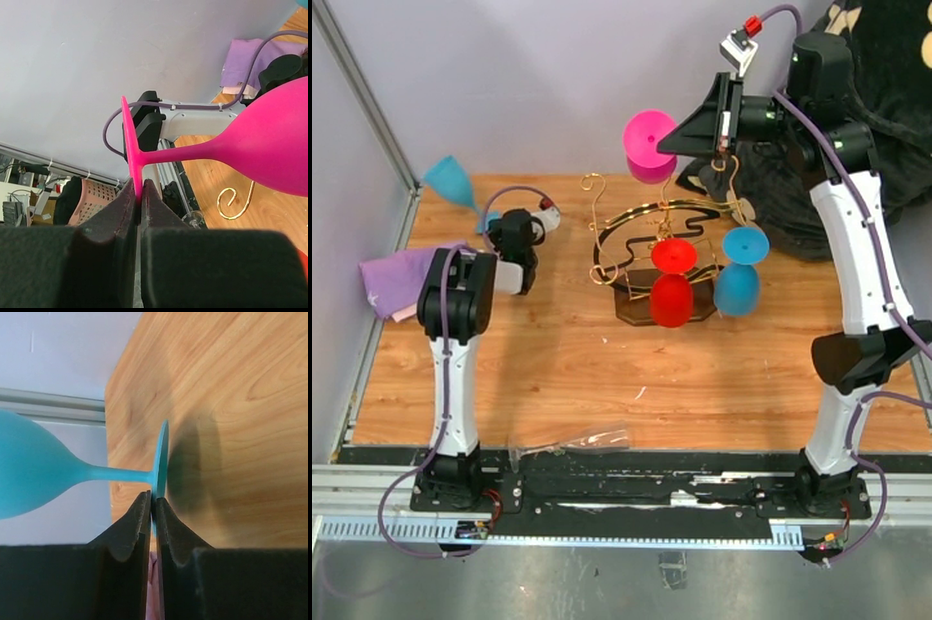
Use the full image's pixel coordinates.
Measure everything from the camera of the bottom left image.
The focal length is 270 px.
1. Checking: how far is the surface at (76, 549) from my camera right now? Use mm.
34 millimeters
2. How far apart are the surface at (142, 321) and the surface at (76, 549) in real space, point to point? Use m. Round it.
0.28 meters
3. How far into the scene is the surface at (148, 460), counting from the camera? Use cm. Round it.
24 centimeters
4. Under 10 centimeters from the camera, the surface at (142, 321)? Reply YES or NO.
NO
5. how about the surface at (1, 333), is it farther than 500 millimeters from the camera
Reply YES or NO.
NO
